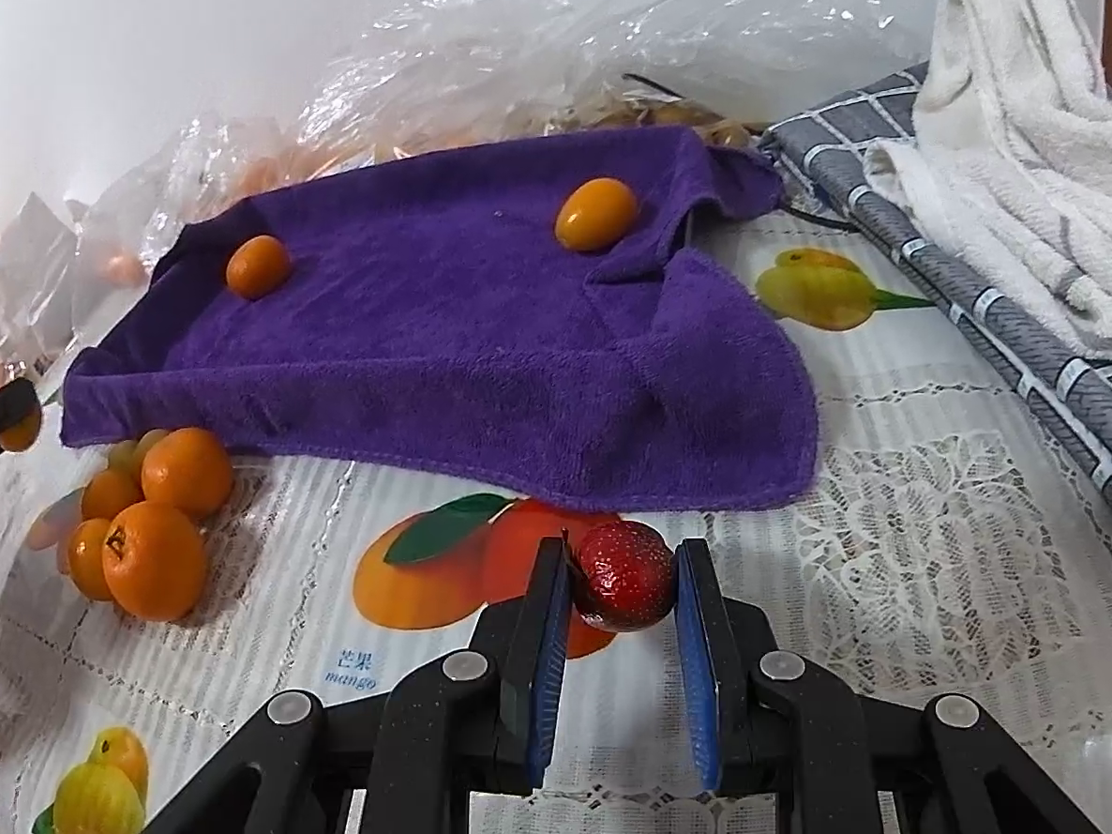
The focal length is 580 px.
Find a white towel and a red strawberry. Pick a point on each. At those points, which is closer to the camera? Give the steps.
White towel: at (1082, 200), depth: about 14.8 cm
Red strawberry: at (623, 584), depth: about 10.6 cm
Depths: 10.6 < 14.8
Answer: red strawberry
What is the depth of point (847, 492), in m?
0.16
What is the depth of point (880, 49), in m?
0.27
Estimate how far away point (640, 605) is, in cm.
10.6
